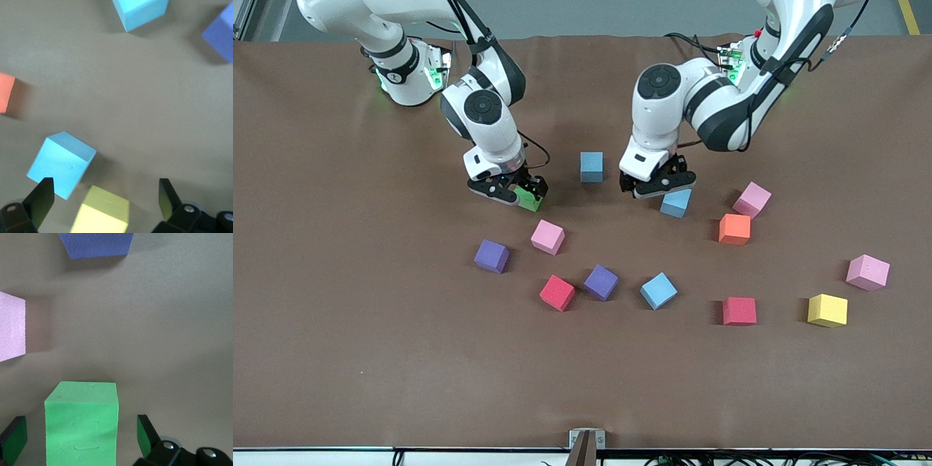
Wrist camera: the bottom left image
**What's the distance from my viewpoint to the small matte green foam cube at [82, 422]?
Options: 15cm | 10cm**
15cm

